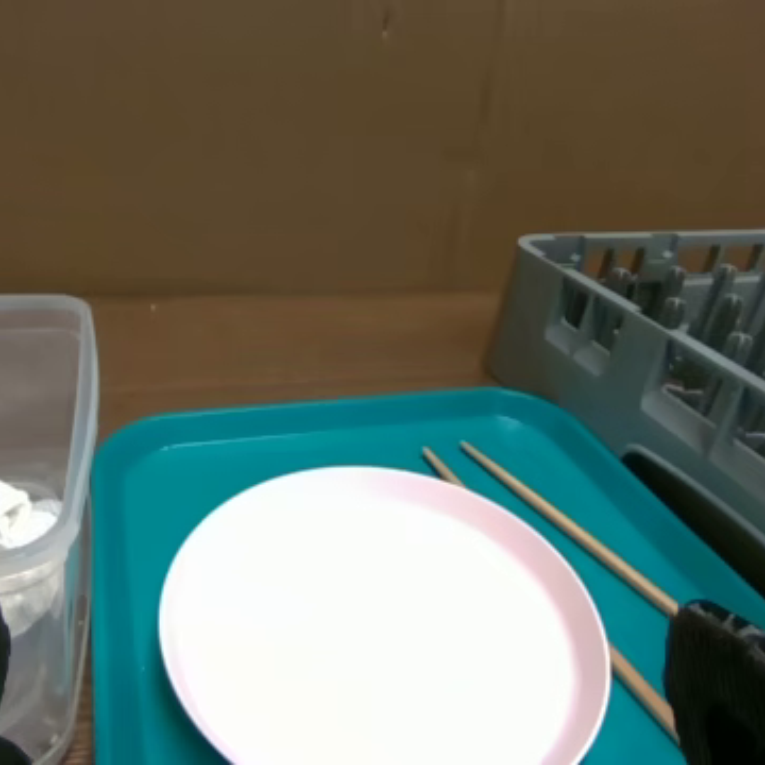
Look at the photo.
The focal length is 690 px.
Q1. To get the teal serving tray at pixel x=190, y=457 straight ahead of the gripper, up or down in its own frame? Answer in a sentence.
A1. In the tool frame, pointing straight at the teal serving tray at pixel x=190, y=457 requires the gripper to move down.

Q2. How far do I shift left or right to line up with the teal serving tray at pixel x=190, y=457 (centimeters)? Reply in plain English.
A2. 8.7 centimeters left to line up with the teal serving tray.

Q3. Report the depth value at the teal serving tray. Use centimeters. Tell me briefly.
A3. Maybe 40.1 centimeters.

